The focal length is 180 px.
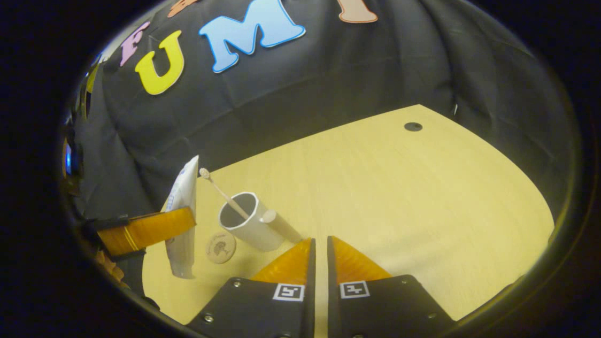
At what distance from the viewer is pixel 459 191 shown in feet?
0.66

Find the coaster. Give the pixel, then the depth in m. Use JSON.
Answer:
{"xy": [221, 247], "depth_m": 0.303}

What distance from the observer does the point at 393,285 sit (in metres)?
0.06

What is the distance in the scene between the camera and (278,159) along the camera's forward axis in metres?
0.52

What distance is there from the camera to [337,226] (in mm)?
266

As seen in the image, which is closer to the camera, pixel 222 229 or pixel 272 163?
pixel 222 229

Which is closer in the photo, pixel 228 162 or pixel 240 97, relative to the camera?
pixel 240 97

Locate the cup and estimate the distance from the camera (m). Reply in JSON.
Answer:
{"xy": [247, 221], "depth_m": 0.215}

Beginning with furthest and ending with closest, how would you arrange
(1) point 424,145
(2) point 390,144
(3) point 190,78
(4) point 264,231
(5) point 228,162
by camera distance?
(5) point 228,162 > (3) point 190,78 > (2) point 390,144 > (1) point 424,145 > (4) point 264,231

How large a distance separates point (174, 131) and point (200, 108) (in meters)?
0.20

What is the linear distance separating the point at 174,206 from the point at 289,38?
22.73 inches

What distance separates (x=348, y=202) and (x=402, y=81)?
0.55 meters

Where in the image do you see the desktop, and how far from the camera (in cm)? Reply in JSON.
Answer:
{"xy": [402, 199], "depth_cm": 25.3}

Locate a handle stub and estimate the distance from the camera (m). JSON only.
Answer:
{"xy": [282, 227], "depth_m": 0.215}

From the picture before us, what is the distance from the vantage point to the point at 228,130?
1.930 feet

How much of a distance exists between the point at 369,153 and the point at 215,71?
588 mm

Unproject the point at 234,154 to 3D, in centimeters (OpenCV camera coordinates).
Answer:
(-26.3, -6.5, 64.7)

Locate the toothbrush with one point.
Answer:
(224, 193)

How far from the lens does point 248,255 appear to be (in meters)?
0.27

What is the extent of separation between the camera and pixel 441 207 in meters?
0.20

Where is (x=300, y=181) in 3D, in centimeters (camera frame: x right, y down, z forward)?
(-0.1, 3.3, 40.0)

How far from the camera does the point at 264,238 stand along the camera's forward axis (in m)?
0.24
